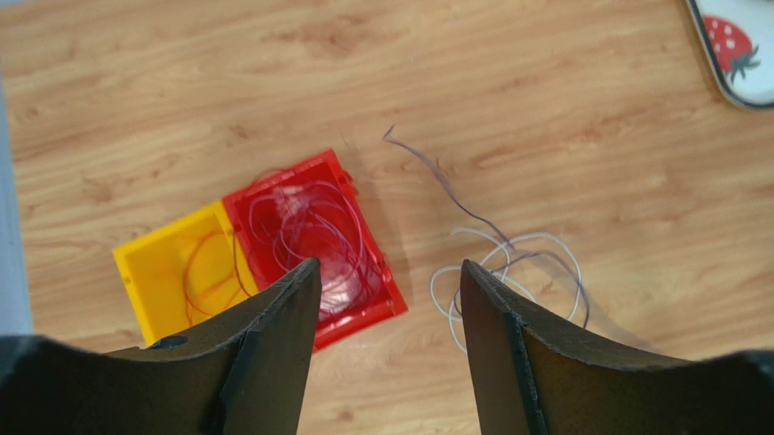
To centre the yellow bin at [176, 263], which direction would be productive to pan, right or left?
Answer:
left
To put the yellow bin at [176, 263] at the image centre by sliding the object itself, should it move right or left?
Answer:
right
